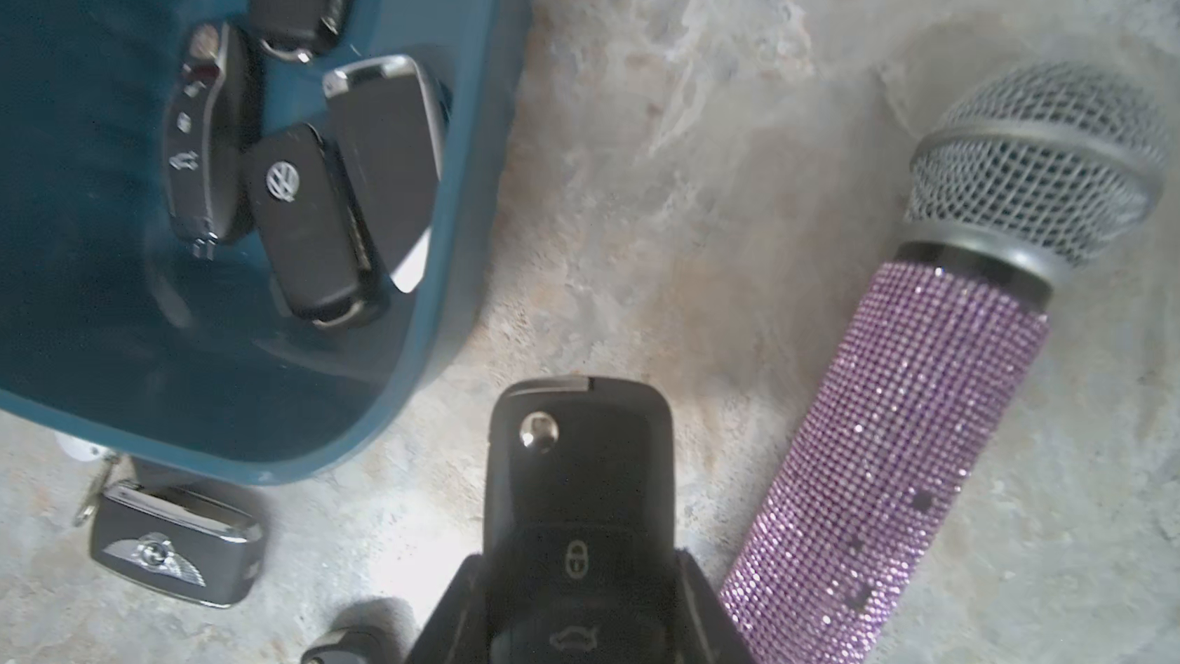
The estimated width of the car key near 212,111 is 3.2 cm.
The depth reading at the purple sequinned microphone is 11.2 cm.
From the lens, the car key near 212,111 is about 17.5 cm away.
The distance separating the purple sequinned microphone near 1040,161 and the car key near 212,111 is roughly 25.5 cm.
